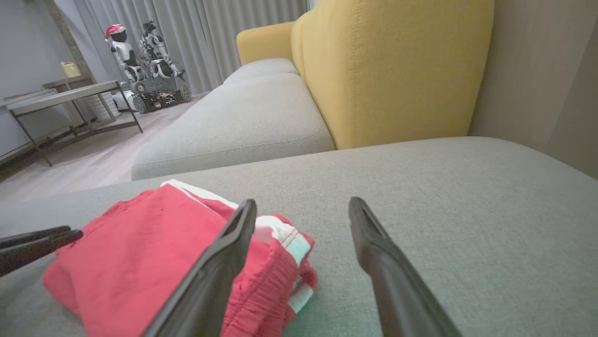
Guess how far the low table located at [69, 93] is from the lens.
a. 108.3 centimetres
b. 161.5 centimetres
b
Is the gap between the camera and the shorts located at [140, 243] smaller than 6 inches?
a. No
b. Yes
a
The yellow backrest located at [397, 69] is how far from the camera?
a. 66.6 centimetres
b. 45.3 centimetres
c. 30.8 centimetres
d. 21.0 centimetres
b
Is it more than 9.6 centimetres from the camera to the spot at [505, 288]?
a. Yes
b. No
a
